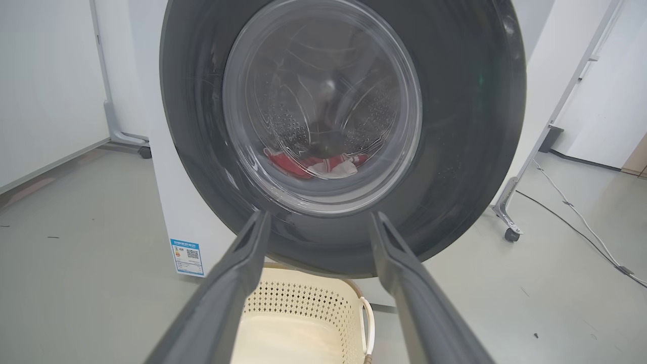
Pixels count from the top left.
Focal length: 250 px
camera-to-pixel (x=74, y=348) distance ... 0.441 meters
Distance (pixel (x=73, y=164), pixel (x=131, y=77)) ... 0.441 meters
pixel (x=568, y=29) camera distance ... 0.749 meters
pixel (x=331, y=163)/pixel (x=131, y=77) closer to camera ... pixel (x=331, y=163)
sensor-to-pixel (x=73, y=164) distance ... 0.980 meters
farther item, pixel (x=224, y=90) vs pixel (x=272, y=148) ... pixel (x=272, y=148)
